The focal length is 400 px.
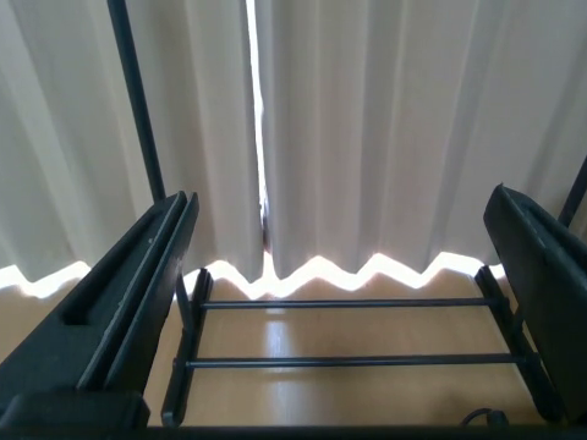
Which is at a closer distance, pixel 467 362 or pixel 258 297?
pixel 467 362

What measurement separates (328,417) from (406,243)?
0.460 meters

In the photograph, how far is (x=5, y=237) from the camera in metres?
0.990

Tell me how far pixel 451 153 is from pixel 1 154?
963mm

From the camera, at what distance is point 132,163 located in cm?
88.2

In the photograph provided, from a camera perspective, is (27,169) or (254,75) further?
(27,169)

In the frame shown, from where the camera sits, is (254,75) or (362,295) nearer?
(254,75)

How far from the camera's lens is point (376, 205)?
94.7 centimetres

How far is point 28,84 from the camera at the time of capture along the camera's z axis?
2.467ft

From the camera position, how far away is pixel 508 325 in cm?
89.8

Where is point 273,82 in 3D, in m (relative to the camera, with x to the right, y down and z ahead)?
(-0.036, -0.255, 0.737)

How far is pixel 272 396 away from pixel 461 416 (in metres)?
0.374

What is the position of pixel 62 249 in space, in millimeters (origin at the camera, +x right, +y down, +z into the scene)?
(-600, 78, 1059)

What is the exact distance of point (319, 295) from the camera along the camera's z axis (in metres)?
1.012

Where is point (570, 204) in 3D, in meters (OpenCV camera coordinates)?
(0.492, -0.027, 0.680)

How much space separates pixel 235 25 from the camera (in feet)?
2.229

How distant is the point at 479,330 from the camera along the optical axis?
909 millimetres

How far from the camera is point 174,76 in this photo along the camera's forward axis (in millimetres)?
769

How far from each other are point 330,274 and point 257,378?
338mm

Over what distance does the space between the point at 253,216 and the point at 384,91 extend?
397 mm

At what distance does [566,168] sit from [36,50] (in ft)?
3.599
